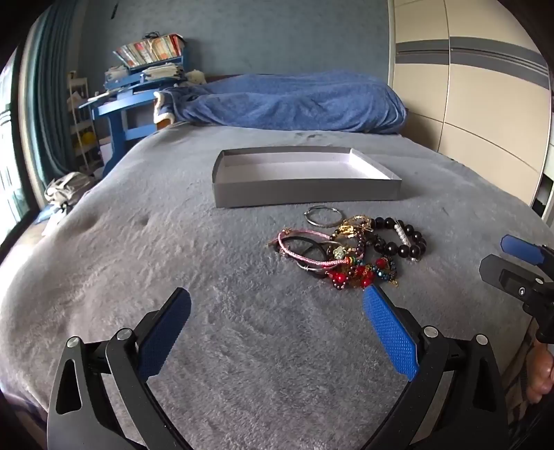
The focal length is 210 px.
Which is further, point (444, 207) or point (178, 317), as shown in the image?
point (444, 207)

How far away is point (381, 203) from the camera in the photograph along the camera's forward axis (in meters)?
0.307

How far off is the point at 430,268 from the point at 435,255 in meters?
0.031

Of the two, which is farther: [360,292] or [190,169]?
[190,169]

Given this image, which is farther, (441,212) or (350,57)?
(350,57)

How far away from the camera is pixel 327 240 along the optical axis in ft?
0.744

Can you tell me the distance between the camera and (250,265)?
0.638 ft

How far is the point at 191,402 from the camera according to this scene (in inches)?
3.44

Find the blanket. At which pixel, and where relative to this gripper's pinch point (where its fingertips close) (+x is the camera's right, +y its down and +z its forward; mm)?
[173, 242], offset (-115, -19, 88)

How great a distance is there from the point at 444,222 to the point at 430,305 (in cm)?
19.4

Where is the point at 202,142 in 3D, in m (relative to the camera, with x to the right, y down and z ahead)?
(-0.251, -0.290, 0.645)

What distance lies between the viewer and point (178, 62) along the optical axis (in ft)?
3.824

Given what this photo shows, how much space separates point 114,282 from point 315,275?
0.640 feet

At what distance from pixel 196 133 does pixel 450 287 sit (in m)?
0.938

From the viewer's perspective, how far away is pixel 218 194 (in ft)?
0.868

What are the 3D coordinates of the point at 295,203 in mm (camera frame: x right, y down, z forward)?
(25, -35, 292)

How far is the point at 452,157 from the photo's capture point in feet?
3.609

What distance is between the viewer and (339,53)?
140.4 cm
